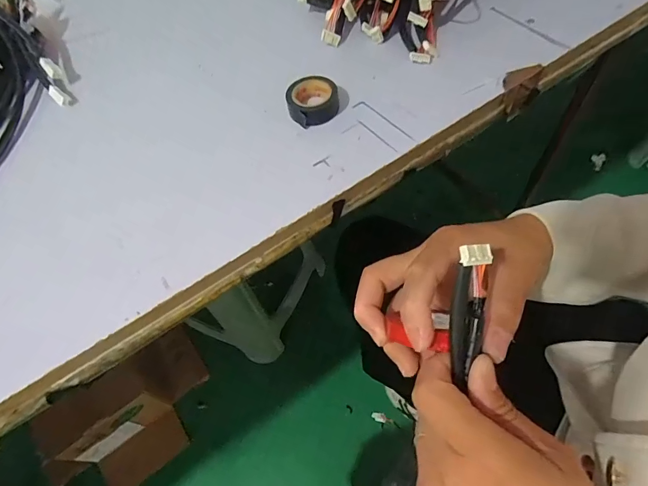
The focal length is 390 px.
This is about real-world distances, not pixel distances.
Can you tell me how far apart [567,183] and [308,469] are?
1188 millimetres

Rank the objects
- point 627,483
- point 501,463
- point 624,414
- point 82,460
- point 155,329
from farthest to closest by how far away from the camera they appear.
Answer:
point 82,460 → point 155,329 → point 624,414 → point 627,483 → point 501,463

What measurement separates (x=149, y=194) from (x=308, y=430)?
28.23 inches

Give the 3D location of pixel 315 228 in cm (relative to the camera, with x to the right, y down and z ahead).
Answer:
(-0.7, -1.2, 33.1)

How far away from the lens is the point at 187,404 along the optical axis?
100.3 centimetres

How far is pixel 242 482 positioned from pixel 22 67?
35.72 inches

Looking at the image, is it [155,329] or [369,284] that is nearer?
[369,284]

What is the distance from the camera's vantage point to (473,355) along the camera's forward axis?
0.662 feet

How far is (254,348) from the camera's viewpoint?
39.08 inches

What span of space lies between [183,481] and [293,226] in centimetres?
89.3

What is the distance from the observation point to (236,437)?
1003mm

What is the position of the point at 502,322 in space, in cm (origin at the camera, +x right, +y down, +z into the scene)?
(9.7, 4.3, 21.5)

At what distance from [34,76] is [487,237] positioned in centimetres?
48.8

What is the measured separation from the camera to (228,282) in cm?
31.5

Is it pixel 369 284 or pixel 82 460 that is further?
pixel 82 460

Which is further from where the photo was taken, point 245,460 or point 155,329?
point 245,460

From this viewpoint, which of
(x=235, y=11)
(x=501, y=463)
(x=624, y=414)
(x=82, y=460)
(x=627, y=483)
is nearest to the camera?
(x=501, y=463)

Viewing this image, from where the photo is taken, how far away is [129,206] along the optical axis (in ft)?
1.547

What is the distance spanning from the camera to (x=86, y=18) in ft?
1.647

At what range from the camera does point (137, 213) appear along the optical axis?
1.567 ft

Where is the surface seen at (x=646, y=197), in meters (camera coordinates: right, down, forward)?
(0.256, -0.036, 0.312)

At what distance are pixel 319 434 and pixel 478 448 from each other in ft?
2.794

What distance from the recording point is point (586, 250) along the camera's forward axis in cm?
27.6
